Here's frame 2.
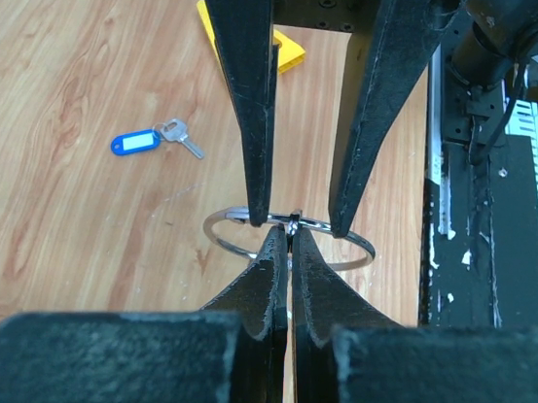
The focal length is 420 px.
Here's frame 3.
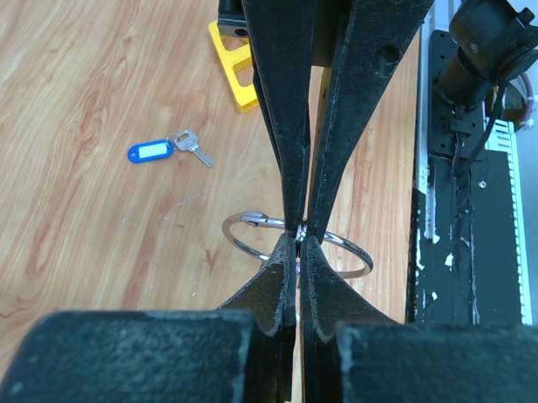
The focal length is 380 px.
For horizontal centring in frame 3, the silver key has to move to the right.
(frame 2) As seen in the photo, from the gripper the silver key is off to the left.
